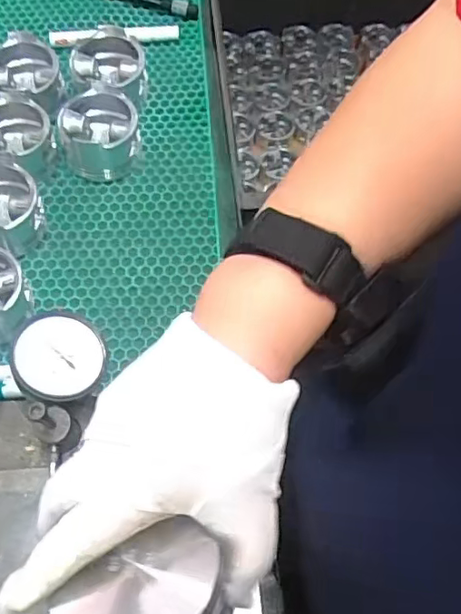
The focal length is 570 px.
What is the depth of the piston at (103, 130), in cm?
57.1
